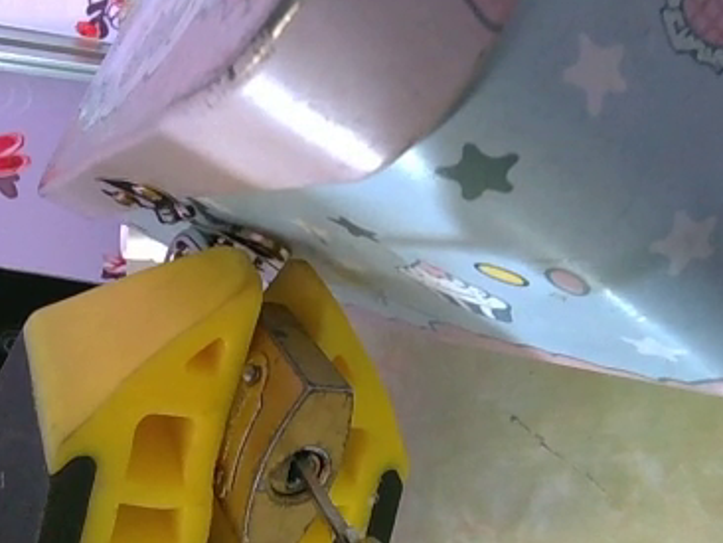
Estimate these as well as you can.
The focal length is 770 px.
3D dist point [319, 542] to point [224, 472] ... 0.024 m
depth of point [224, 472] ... 0.114 m
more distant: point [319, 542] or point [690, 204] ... Point [319, 542]
